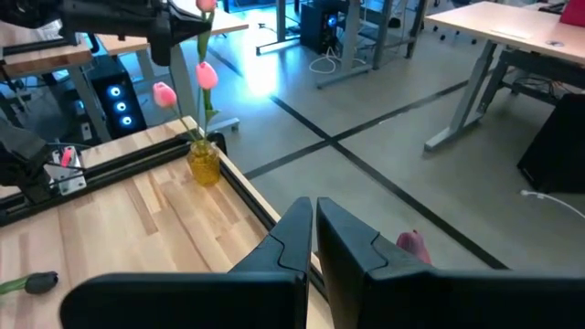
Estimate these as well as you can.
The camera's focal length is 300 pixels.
Q: How far is the point at (235,102) from where the picture was taken, in m?
A: 2.71 meters
Q: In this picture, how far from the camera is the point at (58,302), in m?
A: 0.50 meters
Q: Can you tell if the point at (157,95) is closer to the camera than the point at (249,138)? Return a boolean.
A: true
